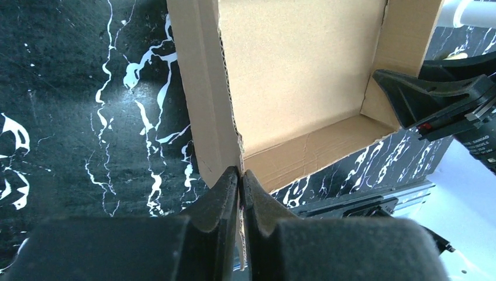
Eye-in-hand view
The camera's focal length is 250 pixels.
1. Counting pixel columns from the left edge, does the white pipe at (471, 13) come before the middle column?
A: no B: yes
A
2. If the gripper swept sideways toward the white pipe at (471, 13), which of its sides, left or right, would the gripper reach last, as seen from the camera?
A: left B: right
B
